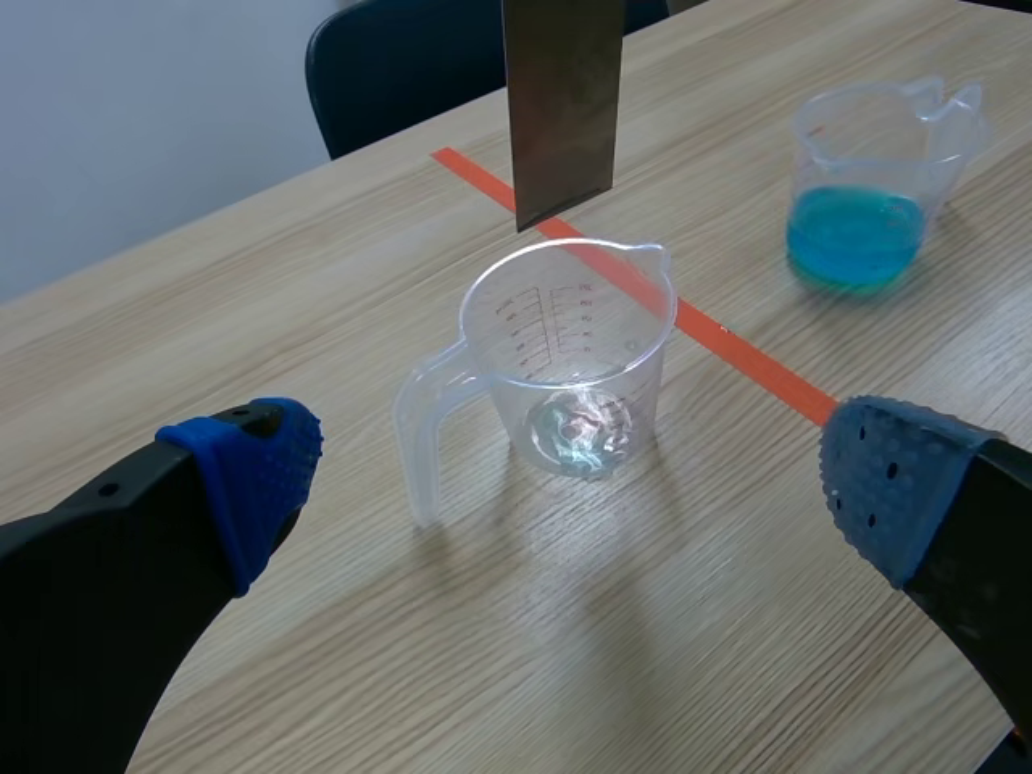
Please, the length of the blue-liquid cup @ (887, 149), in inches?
Approximately 4.5 in.

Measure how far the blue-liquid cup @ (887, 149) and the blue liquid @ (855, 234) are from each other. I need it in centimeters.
Approximately 7.5 cm.

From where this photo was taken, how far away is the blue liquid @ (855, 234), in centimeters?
Approximately 35.8 cm.

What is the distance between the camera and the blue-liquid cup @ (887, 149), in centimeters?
Approximately 38.6 cm.

